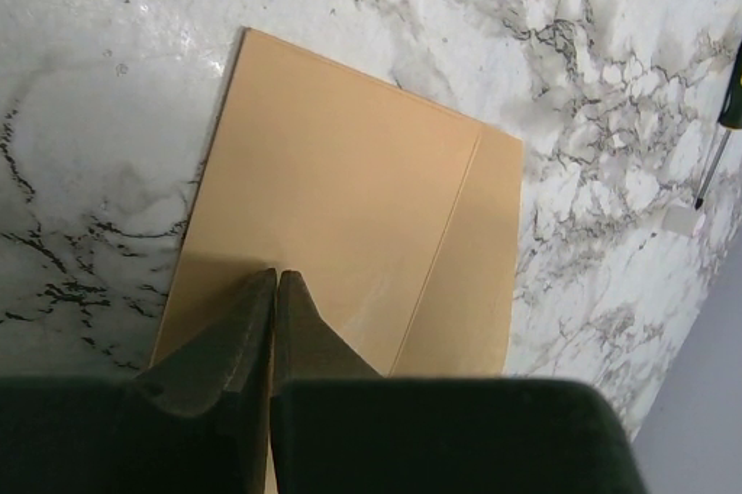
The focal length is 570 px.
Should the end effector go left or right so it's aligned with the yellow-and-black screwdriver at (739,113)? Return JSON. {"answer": "right"}
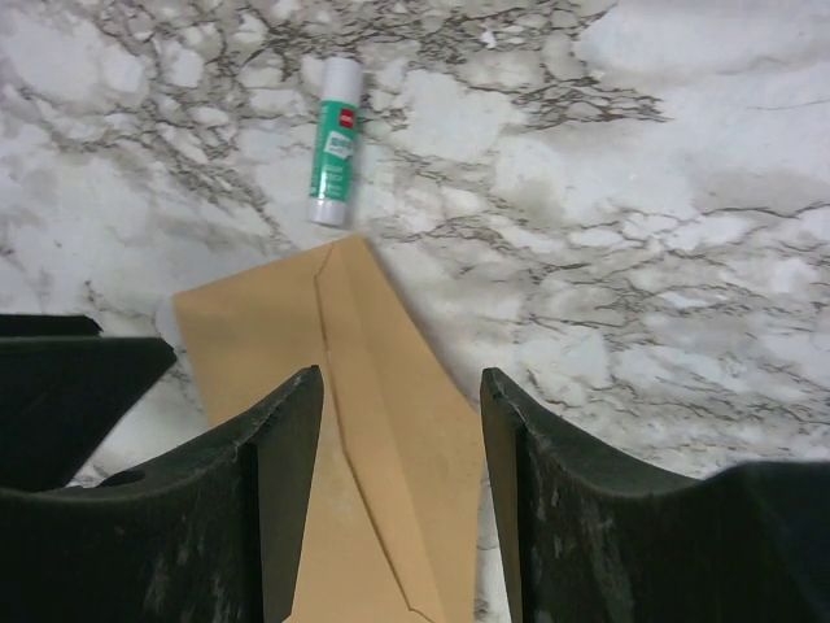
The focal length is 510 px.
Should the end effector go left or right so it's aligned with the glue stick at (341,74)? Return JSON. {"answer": "left"}
